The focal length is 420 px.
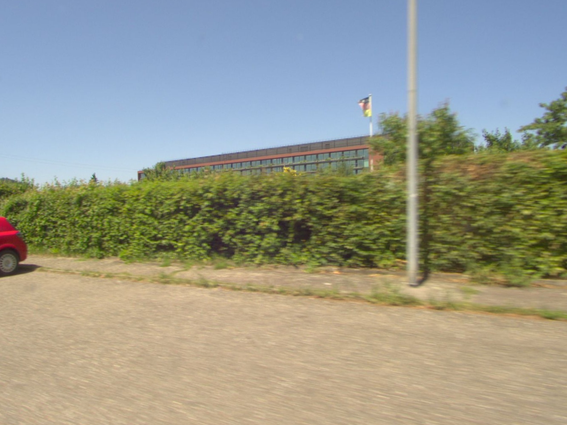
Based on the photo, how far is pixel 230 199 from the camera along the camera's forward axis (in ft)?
30.0

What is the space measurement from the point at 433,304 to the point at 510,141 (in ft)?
118

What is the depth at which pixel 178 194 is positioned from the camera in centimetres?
990

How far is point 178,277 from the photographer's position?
8251 mm

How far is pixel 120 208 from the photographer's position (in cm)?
1077

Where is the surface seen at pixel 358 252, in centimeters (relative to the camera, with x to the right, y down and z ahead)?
(143, 75, 825)

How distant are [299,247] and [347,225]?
1.12m

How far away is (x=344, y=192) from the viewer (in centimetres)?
844

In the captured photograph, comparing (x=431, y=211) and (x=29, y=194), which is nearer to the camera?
(x=431, y=211)

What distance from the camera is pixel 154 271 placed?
8.62 meters

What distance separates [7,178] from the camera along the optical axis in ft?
46.4

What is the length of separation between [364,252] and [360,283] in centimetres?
97

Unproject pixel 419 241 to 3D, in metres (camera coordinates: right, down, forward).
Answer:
(2.25, 0.48, 7.26)

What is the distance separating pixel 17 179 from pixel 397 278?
1349cm

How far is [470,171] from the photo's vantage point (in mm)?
7362

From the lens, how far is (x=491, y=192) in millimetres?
7549

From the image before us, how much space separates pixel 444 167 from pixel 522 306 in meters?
2.86

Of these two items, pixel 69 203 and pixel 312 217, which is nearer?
pixel 312 217

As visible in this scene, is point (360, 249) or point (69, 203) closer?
point (360, 249)

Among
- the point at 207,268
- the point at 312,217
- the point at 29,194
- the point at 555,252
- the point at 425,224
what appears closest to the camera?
the point at 555,252

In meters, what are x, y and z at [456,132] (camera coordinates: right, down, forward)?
(3.96, -1.78, 10.23)

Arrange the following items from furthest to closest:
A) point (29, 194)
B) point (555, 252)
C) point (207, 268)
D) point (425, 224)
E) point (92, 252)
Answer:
point (29, 194) > point (92, 252) > point (207, 268) > point (425, 224) > point (555, 252)

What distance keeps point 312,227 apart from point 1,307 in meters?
5.94
